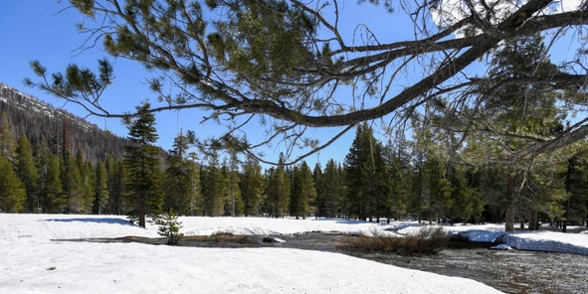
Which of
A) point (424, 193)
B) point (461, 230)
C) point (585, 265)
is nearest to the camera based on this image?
point (585, 265)

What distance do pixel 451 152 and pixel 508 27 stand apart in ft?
4.46

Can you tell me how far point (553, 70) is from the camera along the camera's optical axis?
3.25 m

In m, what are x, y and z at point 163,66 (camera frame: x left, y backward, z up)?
(1.24, -3.40, 0.77)

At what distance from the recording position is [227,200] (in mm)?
59322

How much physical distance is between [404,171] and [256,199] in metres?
53.0

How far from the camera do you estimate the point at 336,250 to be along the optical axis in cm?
1729

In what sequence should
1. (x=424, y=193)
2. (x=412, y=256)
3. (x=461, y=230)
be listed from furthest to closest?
(x=424, y=193) → (x=461, y=230) → (x=412, y=256)

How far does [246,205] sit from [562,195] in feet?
158

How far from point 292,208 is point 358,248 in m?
35.6

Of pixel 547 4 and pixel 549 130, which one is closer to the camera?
pixel 547 4

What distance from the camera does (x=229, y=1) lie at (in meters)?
3.34

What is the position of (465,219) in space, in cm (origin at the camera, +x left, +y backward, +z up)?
(-1920, -3967, -809)

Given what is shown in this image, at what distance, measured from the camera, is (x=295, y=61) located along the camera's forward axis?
3159mm

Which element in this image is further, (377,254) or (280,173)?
(377,254)

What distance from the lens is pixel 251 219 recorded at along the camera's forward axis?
119 ft

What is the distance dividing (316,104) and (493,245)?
65.1ft

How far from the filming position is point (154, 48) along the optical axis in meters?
3.24

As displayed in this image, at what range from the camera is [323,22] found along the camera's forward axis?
3.22m

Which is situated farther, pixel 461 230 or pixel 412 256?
pixel 461 230

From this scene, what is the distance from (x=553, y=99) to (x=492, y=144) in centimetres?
113

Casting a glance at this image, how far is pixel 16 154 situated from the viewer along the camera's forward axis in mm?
45786

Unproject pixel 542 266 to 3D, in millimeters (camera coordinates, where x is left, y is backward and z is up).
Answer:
(-8936, -12672, -4306)
